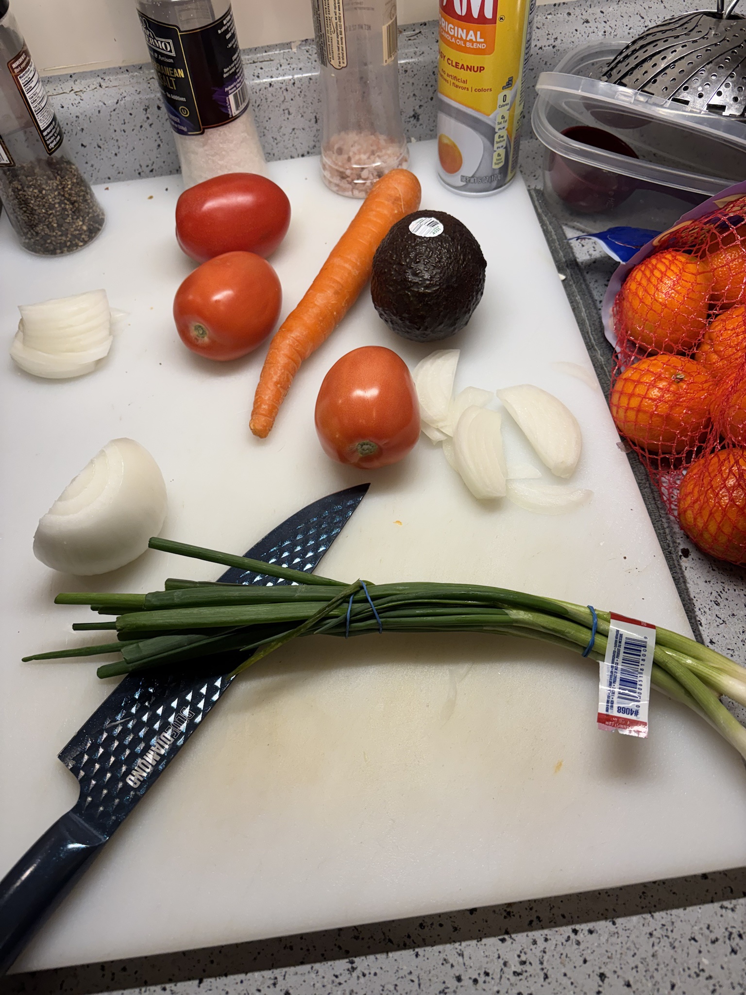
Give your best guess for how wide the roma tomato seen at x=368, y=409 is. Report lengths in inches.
2 inches
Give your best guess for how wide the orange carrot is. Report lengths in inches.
1 inch
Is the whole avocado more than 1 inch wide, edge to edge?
Yes
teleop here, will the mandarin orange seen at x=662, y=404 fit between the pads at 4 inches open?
Yes
